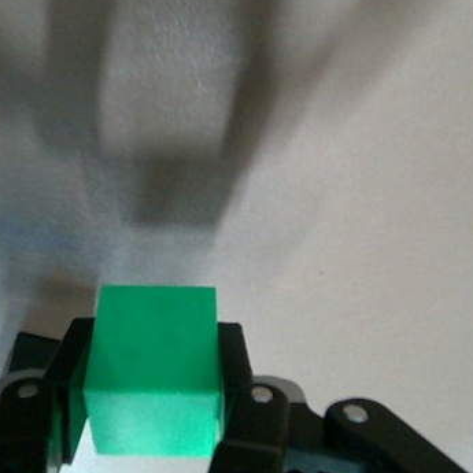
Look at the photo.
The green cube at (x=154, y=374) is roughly 3.2 centimetres across.
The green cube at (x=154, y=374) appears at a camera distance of 12.4 centimetres.
